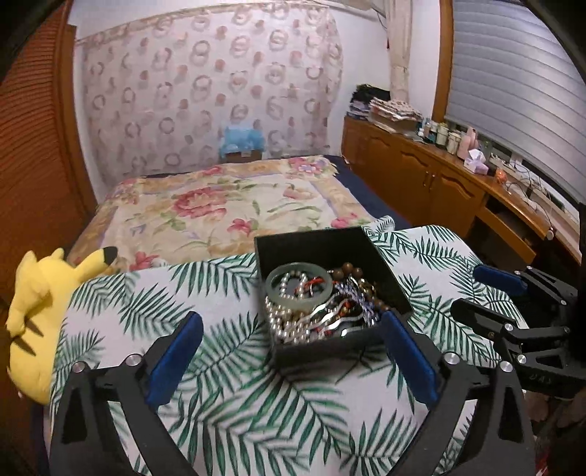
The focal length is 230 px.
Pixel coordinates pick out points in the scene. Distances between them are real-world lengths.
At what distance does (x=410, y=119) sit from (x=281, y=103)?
1.080 m

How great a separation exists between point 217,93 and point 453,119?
1.922 metres

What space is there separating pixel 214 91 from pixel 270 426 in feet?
6.630

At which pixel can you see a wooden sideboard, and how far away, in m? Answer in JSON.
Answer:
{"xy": [439, 183], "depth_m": 1.116}

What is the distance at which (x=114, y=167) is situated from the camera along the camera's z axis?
145.8cm

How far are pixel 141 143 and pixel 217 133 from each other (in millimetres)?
682

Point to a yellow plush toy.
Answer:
(40,315)

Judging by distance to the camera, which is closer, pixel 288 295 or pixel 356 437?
pixel 356 437

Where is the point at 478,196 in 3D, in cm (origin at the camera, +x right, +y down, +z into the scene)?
(98.1, -27.9, 86.8)

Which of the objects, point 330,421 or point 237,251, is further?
point 237,251

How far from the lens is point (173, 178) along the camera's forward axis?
1130 millimetres

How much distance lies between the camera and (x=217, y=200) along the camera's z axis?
3.194ft

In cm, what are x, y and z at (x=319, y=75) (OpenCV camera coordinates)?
(23.6, -152.2, 153.2)

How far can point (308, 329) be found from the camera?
209mm

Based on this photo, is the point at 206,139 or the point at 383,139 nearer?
the point at 383,139

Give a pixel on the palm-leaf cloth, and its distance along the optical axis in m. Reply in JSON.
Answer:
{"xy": [227, 402], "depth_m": 0.161}

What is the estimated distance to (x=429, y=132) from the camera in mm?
1353

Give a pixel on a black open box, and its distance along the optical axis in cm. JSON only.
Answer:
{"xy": [322, 351], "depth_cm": 17.7}

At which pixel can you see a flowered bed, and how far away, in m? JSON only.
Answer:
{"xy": [227, 208], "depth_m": 0.920}

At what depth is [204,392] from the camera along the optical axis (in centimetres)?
16.5

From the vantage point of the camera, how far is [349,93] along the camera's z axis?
1735mm

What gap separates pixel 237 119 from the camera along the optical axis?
1.655 metres

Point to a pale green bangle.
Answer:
(298,287)
